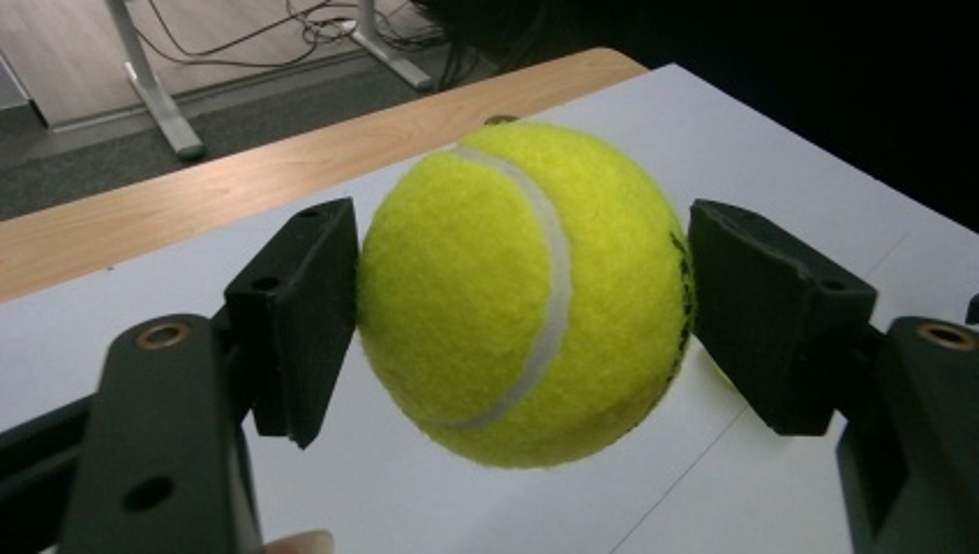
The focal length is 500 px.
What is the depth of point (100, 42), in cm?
172.4
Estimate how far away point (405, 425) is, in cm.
26.2
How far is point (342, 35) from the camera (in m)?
1.981
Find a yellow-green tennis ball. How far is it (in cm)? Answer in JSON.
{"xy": [525, 294], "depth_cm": 8.0}
